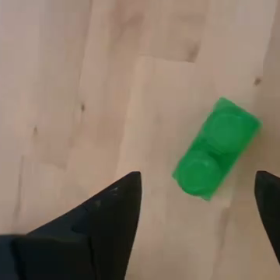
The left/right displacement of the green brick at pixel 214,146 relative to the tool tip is 1.0cm to the right.
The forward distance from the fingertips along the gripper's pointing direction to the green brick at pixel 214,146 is 3.5cm.
